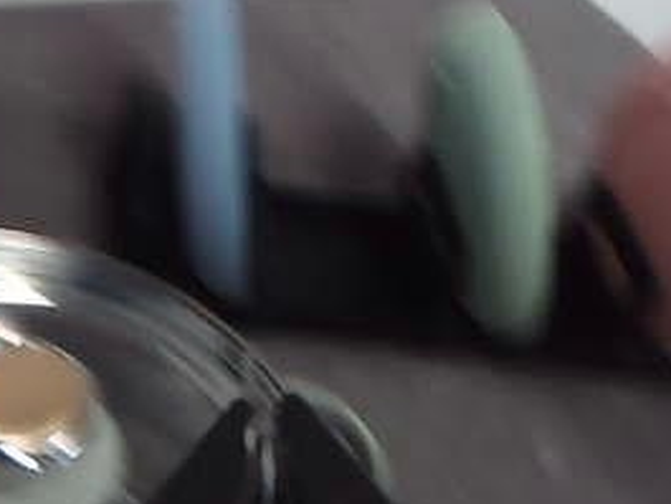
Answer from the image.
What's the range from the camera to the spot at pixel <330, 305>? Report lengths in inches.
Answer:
Approx. 26.6 in.
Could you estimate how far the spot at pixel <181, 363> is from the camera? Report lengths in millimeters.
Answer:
Approx. 460 mm.
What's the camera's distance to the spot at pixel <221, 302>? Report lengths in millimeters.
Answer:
Approx. 625 mm.
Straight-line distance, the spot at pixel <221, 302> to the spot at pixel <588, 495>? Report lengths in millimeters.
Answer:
Approx. 232 mm.
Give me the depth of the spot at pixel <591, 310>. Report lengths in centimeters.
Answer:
Approx. 76.6 cm.
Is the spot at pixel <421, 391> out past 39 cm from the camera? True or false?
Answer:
True.
